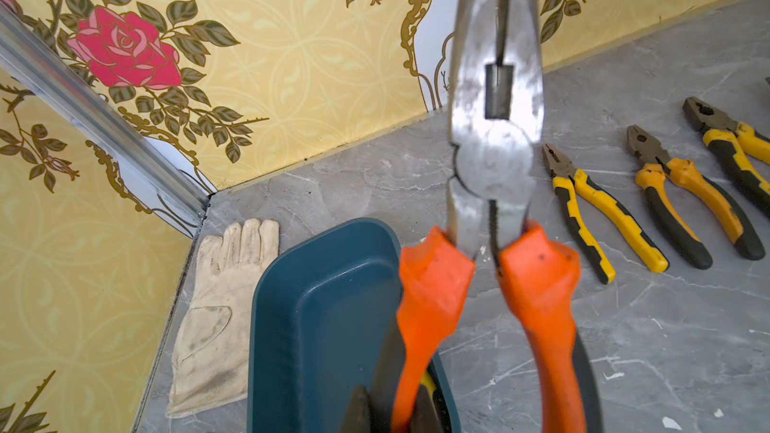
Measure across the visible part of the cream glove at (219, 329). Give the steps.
Physical span ≈ 24.0 cm
Edge pixels: (202, 410), (242, 225)
Span in pixels = sqrt((242 - 202)^2 + (410 - 225)^2) = 189 px
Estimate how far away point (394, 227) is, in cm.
41.3
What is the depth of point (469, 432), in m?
0.263
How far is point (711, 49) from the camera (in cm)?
40.2
